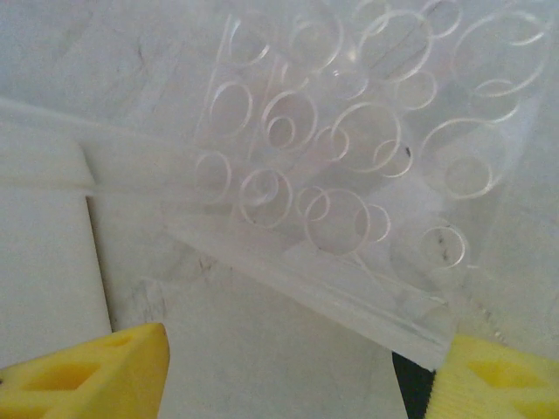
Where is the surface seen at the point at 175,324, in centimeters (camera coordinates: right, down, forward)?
(-4.1, 4.7, 14.2)

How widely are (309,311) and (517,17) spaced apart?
0.10m

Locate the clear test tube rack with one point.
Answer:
(349, 174)

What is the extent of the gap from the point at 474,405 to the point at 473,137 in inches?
2.54

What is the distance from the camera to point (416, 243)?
0.10 metres

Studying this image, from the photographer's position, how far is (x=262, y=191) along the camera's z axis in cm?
12.3

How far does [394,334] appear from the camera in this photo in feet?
0.31

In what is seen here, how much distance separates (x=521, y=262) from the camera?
0.08 m

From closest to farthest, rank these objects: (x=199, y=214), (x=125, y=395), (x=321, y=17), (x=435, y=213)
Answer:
(x=125, y=395) → (x=435, y=213) → (x=321, y=17) → (x=199, y=214)

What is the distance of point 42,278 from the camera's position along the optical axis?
136 millimetres

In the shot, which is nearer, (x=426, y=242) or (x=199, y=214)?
(x=426, y=242)

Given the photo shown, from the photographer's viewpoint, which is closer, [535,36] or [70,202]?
[535,36]

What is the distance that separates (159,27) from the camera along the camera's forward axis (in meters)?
0.15

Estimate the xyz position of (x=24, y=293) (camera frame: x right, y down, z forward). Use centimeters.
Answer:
(-9.5, 3.1, 12.8)

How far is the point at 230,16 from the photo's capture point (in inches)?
5.28

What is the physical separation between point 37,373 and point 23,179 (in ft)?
0.35

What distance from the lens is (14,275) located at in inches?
5.02

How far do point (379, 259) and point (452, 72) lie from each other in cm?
5.6
